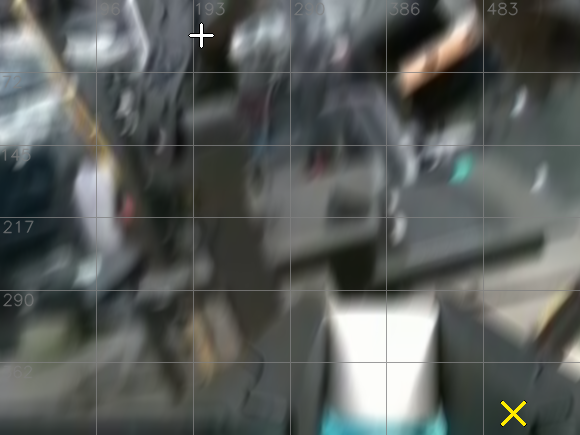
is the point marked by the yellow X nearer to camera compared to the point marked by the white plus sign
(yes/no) yes
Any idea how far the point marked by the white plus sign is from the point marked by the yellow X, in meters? about 0.354 meters
